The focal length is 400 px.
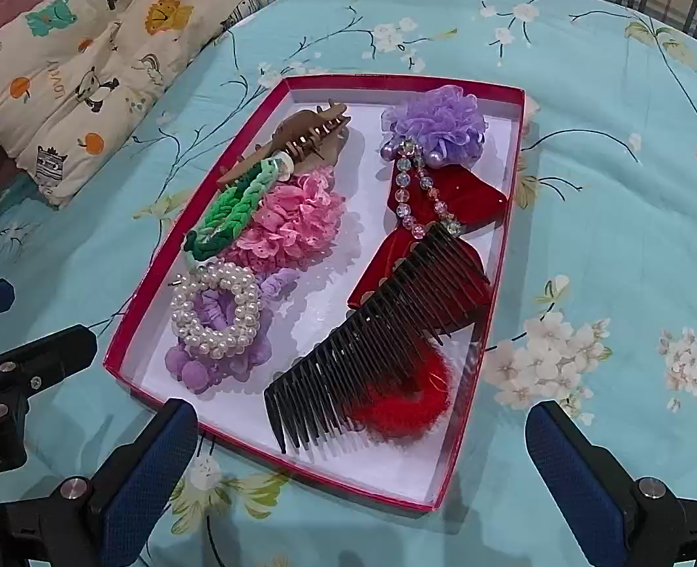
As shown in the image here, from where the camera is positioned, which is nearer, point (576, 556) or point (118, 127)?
point (576, 556)

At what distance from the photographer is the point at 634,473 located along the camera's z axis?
0.497 feet

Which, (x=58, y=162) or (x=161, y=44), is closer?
(x=58, y=162)

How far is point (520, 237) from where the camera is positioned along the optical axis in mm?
230

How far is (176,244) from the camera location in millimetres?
266

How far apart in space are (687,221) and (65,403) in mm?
473

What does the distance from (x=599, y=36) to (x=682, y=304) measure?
251 millimetres

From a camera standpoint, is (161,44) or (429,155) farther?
(161,44)

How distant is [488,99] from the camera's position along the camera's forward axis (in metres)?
0.276

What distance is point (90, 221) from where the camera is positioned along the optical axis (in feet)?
1.102

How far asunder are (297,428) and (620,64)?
14.75 inches

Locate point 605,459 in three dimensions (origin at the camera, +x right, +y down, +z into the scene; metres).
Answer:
(0.059, 0.041, 0.073)

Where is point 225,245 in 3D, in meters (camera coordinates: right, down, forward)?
(-0.073, -0.022, 0.230)

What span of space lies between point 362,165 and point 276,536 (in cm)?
24.6

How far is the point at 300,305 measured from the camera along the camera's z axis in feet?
0.789

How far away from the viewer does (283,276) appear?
0.237 meters

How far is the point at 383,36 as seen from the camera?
0.342 meters
